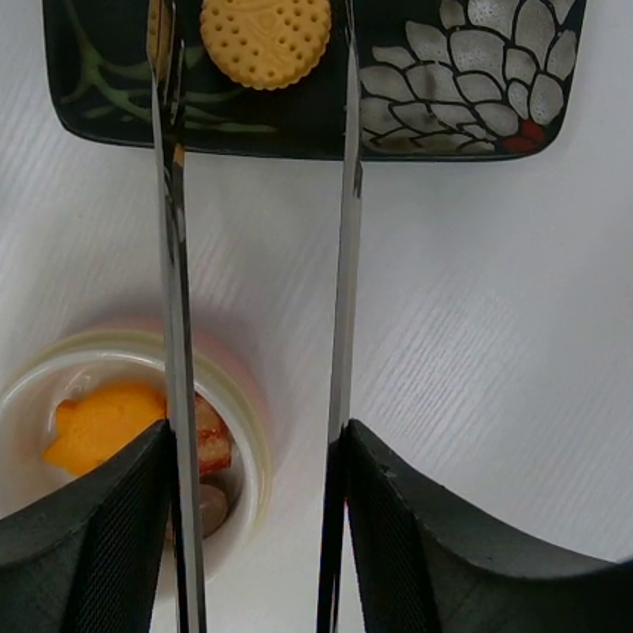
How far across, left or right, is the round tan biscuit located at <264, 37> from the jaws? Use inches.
Right by 0.1 inches.
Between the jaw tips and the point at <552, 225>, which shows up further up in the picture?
The point at <552, 225>.
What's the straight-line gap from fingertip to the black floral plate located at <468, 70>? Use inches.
Approx. 6.4 inches.
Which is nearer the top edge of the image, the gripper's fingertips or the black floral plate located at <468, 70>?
The black floral plate located at <468, 70>.
